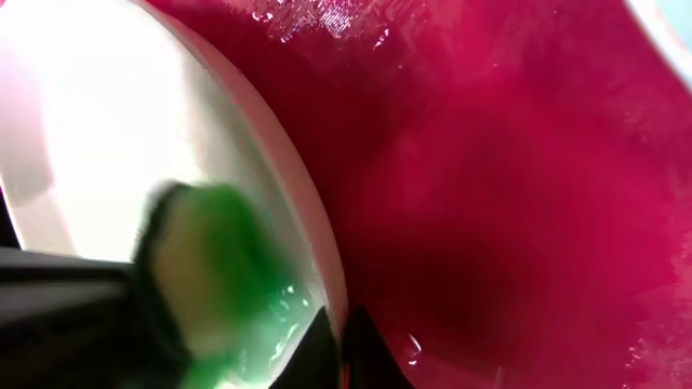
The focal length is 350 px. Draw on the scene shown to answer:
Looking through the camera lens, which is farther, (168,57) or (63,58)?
(63,58)

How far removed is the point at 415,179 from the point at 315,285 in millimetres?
42

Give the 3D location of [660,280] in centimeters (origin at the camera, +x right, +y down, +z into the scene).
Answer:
(5.6, 1.5, 6.1)

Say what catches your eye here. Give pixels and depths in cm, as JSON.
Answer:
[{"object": "plate", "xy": [108, 119], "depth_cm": 12.9}, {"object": "sponge", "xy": [205, 269], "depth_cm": 10.9}]

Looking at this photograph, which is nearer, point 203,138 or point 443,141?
point 443,141

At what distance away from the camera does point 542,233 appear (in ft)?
0.227

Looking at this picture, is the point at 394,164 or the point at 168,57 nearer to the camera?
the point at 394,164

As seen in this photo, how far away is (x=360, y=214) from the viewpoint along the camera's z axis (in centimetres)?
9.0

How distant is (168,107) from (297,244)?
0.062 m

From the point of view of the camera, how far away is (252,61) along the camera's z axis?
0.094m

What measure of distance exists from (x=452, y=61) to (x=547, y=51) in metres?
0.016

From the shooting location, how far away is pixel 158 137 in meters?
0.119

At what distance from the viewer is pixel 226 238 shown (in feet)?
0.351

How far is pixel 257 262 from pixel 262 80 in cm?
5.2

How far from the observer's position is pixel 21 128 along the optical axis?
15.0 cm

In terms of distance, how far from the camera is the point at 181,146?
0.374 feet

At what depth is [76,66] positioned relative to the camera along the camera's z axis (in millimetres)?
126

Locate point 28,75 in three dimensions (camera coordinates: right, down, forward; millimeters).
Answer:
(-127, -48, 140)
